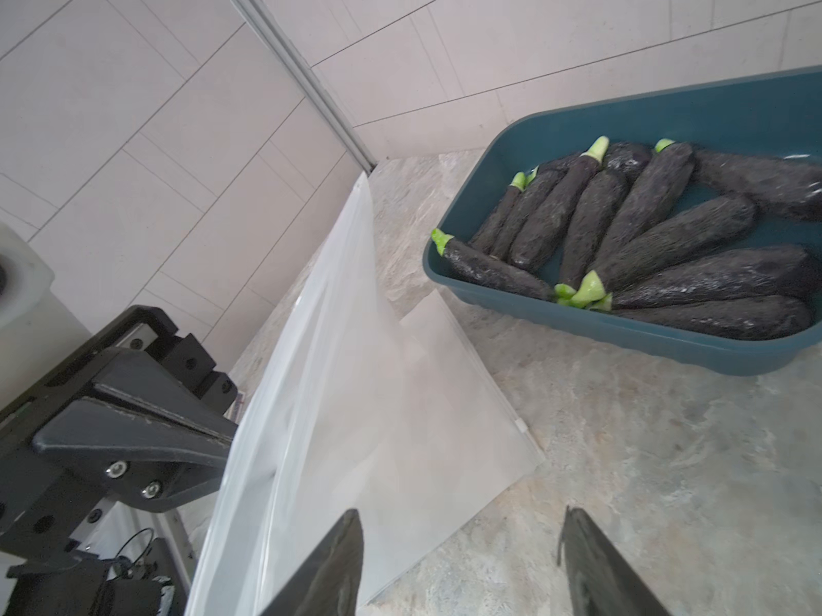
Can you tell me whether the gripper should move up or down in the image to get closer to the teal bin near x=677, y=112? Up
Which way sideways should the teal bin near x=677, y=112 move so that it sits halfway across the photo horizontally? Left
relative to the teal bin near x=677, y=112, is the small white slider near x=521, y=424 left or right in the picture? Left
